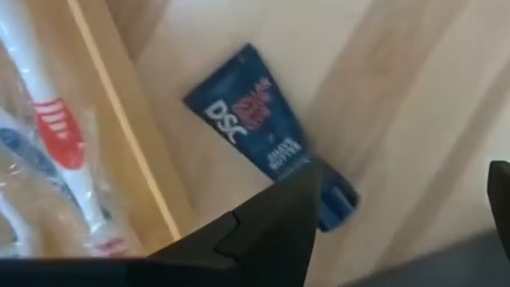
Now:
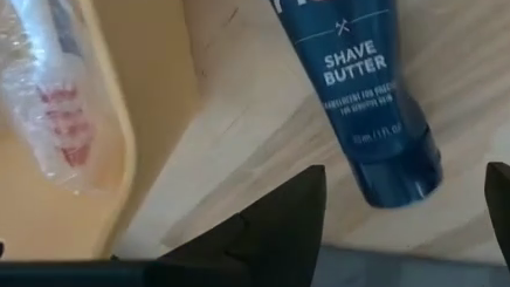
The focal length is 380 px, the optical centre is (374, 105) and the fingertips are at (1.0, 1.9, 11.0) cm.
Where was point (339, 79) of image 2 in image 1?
[279, 164]
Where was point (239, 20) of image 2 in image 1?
[207, 160]
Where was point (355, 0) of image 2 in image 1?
[273, 121]
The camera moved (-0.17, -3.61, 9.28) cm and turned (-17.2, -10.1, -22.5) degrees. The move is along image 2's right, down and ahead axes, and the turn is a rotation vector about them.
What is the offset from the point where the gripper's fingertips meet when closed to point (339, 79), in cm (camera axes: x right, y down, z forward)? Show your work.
In image 1: (279, 164)
Lens distortion: small
Corrected for the turn = (279, 164) rotated by (17.2, 10.1, 22.5) degrees = (353, 24)
Shift in y = 24 - 79 = -55 px
Pixels from centre = 24 - 105 = -81 px
Depth = (focal length * move down - pixels from centre * move ahead) / shift = (380 * (-3.61) - (-81) * 9.28) / (-55) = (-1371.8 - (-751.68)) / (-55) = -620.12 / (-55) = 11.3 cm
Right of the camera = (x - centre x) * depth / focal length = (339 - 374) * 11.3 / 380 = -1.0 cm
Down from the camera = (y - centre y) * depth / focal length = (79 - 105) * 11.3 / 380 = -0.8 cm
From the fingertips = (right, down, depth) - fingertips = (-1.0, -0.8, 11.3) - (1.0, 1.9, 11.0) = (-2.0, -2.7, 0.3) cm
If I closed now, would that point be between the fingertips? no
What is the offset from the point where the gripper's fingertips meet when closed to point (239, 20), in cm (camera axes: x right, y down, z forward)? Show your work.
In image 1: (207, 160)
Lens distortion: small
Corrected for the turn = (207, 160) rotated by (17.2, 10.1, 22.5) degrees = (292, -6)
Shift in x = 292 - 239 = 53 px
Pixels from centre = 292 - 374 = -82 px
Depth = (focal length * move right - pixels from centre * move ahead) / shift = (380 * (-0.17) - (-82) * 9.28) / 53 = (-64.6 - (-760.96)) / 53 = 696.36 / 53 = 13.1 cm
Right of the camera = (x - centre x) * depth / focal length = (239 - 374) * 13.1 / 380 = -4.7 cm
Down from the camera = (y - centre y) * depth / focal length = (20 - 105) * 13.1 / 380 = -2.9 cm
From the fingertips = (right, down, depth) - fingertips = (-4.7, -2.9, 13.1) - (1.0, 1.9, 11.0) = (-5.7, -4.8, 2.1) cm
If I closed now, would that point be between the fingertips? no
